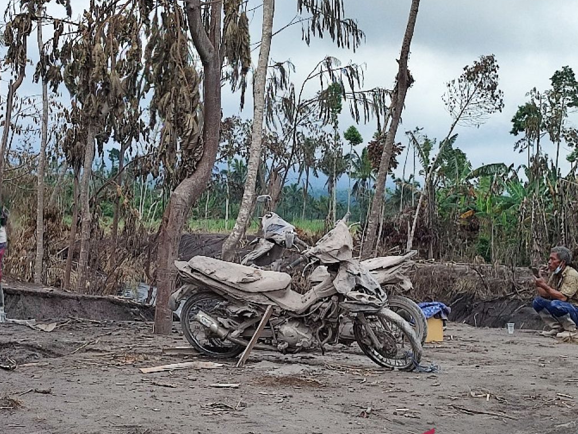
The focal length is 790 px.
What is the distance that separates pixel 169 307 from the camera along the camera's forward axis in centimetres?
904

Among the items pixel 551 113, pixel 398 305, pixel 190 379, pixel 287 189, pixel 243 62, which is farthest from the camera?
pixel 287 189

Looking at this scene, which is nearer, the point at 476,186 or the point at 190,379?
the point at 190,379

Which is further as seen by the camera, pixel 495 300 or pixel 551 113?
pixel 551 113

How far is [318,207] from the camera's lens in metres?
48.7

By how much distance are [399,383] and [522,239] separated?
12584mm

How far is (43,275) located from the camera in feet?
48.3

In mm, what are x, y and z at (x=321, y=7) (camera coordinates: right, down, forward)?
(541, -3531, 13407)

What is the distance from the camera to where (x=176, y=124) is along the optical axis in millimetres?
10300

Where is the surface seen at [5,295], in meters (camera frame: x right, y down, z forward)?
(-3.93, 1.08, 10.98)

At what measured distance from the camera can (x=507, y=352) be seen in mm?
9889

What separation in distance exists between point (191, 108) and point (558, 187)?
971 cm

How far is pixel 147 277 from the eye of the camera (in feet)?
48.7

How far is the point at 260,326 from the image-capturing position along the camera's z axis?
7.90 meters

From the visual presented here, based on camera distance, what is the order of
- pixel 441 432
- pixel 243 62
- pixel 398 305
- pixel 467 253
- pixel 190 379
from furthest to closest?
pixel 467 253 > pixel 243 62 > pixel 398 305 > pixel 190 379 > pixel 441 432

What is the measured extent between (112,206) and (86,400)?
1068 inches

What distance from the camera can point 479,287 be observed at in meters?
15.1

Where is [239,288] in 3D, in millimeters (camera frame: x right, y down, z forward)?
(-504, 724, 8010)

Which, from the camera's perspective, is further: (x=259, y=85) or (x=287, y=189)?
(x=287, y=189)

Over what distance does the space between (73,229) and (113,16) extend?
4.74 metres

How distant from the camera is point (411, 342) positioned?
7.71 meters

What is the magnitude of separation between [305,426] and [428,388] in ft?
6.50

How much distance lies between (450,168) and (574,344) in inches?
706
